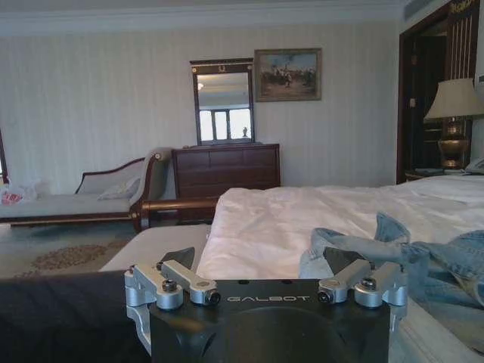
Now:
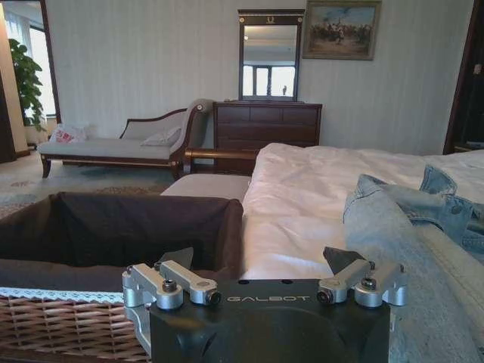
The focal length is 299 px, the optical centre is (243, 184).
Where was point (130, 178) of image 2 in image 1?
[88, 235]
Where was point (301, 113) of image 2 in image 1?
[260, 154]
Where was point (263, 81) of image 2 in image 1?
[222, 124]
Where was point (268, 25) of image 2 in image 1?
[220, 73]
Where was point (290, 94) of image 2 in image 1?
[249, 136]
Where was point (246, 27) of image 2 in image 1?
[198, 76]
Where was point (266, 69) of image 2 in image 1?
[224, 113]
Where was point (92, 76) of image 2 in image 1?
[43, 132]
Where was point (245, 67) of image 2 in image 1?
[202, 112]
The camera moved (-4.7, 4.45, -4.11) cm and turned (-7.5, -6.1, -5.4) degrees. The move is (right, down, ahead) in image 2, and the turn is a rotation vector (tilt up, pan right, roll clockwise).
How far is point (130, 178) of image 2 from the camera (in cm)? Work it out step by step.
Same point in image 1: (88, 235)
Lens distortion: small
Without the rotation = (88, 235) rotated by (7.5, 6.1, 5.4) degrees = (126, 181)
Disparity in x = 126 - 130 = -4 px, too small to triangulate
Depth ≈ 335.3 cm
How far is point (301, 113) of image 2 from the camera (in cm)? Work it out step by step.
Same point in image 1: (260, 154)
Lens distortion: small
Without the rotation = (260, 154) rotated by (7.5, 6.1, 5.4) degrees = (298, 116)
Disparity in x = 298 - 301 = -3 px, too small to triangulate
Depth ≈ 317.2 cm
